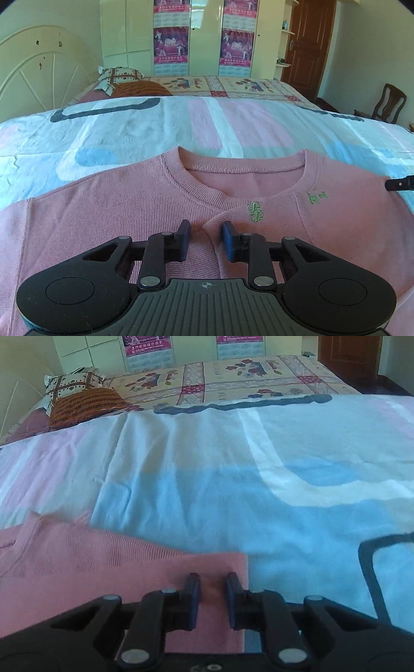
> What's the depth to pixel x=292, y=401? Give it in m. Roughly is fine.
0.32
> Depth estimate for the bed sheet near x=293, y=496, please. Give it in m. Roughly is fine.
0.21
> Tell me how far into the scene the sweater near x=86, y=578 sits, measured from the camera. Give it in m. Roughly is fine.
0.17
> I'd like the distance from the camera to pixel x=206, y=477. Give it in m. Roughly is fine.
0.23
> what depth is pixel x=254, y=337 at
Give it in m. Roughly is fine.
1.89
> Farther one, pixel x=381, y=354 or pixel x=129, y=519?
pixel x=381, y=354
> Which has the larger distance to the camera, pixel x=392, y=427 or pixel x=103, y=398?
pixel x=103, y=398
